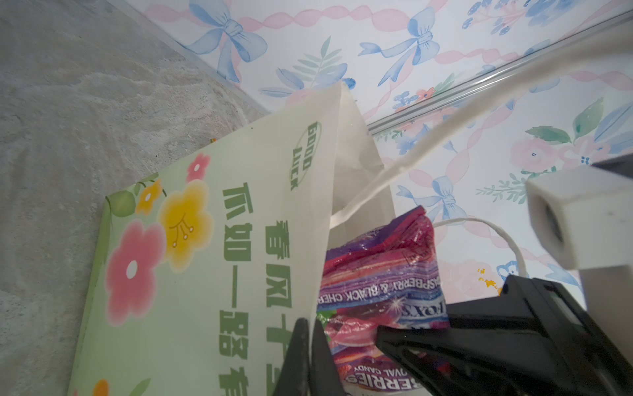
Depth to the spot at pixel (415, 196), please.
approximately 0.710m
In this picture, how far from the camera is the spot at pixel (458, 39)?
approximately 0.510m
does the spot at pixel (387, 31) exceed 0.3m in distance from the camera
yes
